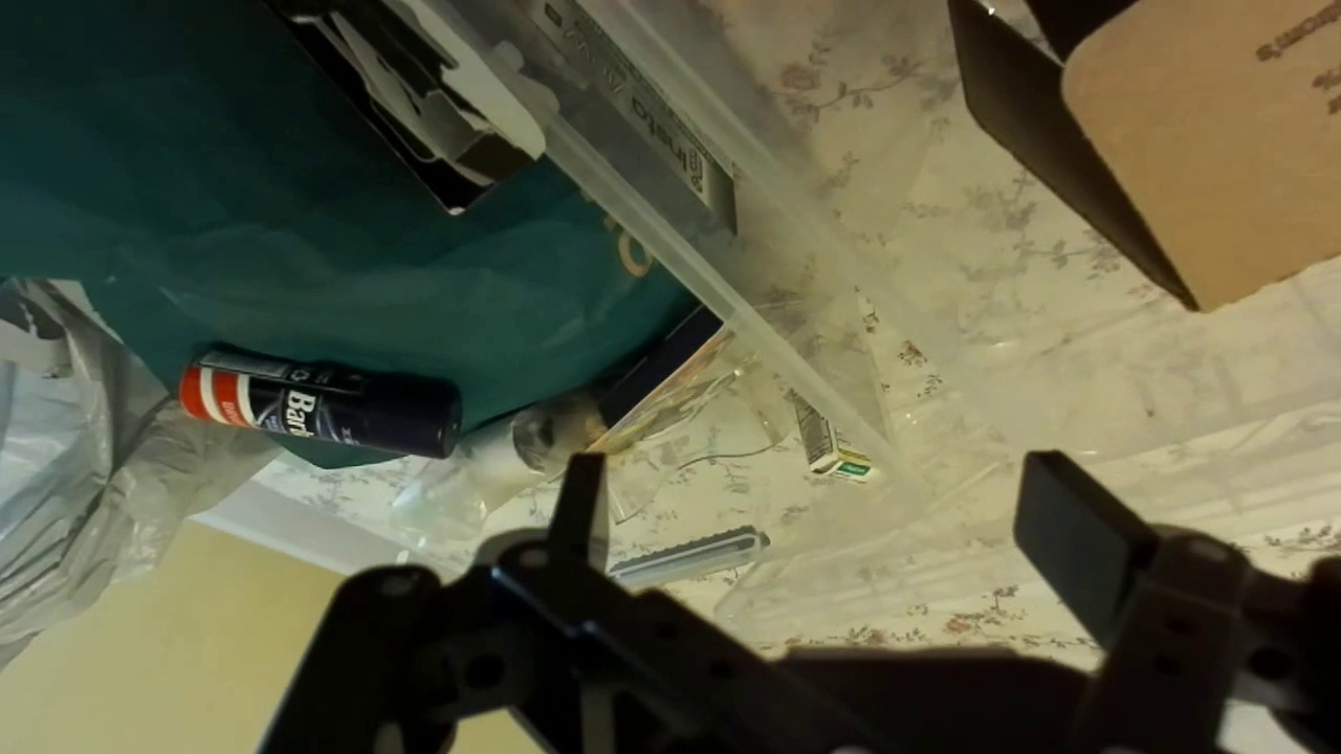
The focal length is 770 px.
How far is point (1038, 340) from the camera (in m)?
0.65
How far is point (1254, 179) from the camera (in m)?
0.23
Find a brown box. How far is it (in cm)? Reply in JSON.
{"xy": [1175, 132], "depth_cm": 22.7}
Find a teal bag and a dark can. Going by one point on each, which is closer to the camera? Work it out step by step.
Teal bag: at (212, 195), depth ≈ 27.0 cm
Dark can: at (323, 401), depth ≈ 36.5 cm
Compare the depths: 27.0 < 36.5
Closer to the camera: teal bag
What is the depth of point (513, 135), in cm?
22.7
